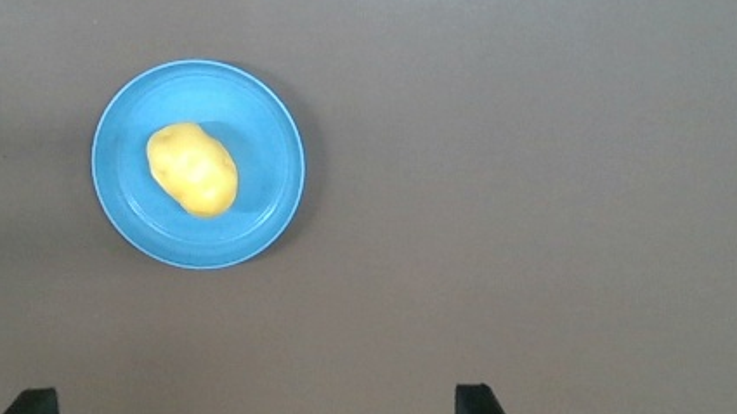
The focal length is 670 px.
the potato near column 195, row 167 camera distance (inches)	22.7
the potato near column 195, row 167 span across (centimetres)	6.3
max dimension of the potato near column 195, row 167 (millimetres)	91
